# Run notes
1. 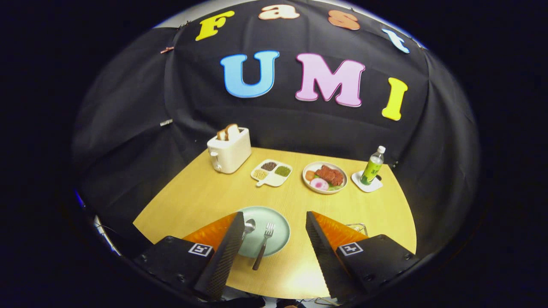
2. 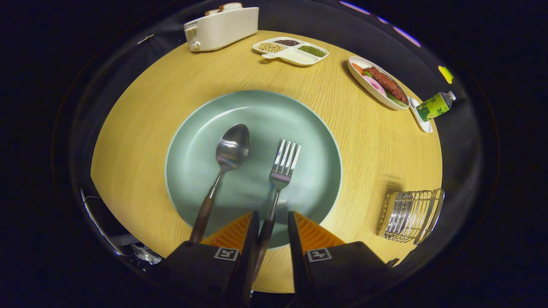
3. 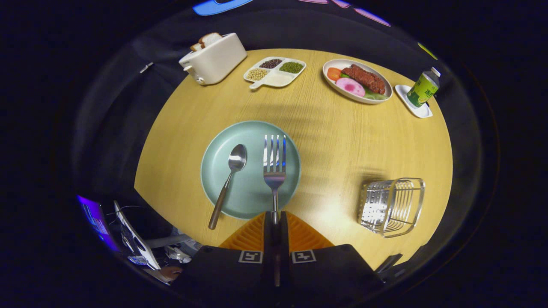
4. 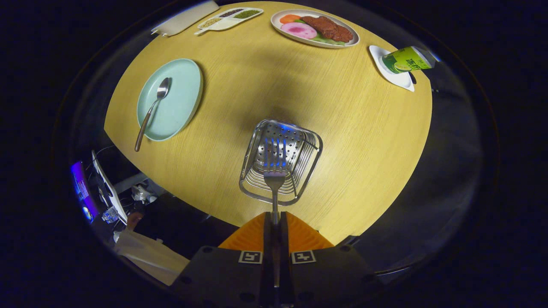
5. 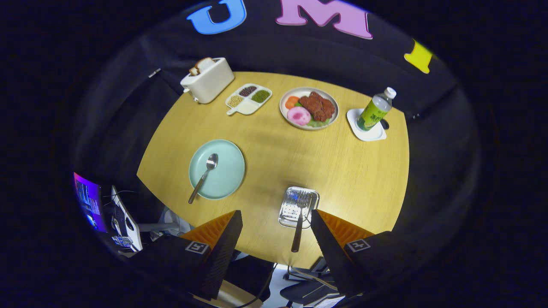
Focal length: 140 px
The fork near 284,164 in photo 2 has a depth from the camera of 163 millimeters.
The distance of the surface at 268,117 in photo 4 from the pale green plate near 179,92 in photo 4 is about 205 millimeters.
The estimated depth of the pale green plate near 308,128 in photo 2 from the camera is 172 millimeters.
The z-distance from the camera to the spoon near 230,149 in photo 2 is 153 millimeters.
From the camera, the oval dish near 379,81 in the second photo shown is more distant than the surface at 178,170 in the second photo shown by 84 millimeters.
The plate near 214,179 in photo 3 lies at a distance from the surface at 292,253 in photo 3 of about 247 millimeters.
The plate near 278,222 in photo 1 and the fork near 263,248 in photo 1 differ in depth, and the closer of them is the fork.
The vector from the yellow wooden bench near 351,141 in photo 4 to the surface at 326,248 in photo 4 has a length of 225 millimeters.
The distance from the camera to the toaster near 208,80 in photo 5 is 423 millimeters.
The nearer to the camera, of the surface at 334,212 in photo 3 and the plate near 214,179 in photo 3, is the surface at 334,212 in photo 3.
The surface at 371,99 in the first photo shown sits 534 millimeters from the camera.
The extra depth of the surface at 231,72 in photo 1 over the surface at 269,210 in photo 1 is 153 millimeters.
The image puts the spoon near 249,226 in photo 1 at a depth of 372 millimeters.
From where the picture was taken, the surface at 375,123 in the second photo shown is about 207 millimeters away.
